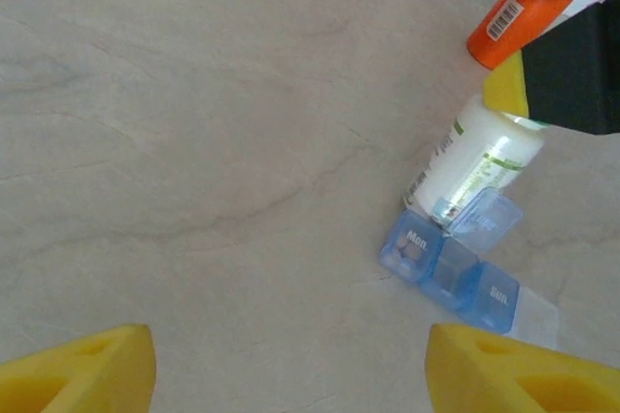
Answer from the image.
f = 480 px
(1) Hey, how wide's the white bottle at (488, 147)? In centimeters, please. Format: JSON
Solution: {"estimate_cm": 4.4}
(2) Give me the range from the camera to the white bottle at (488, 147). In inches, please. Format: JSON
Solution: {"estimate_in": 10.5}
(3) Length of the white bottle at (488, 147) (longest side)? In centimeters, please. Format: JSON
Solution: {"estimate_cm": 8.1}
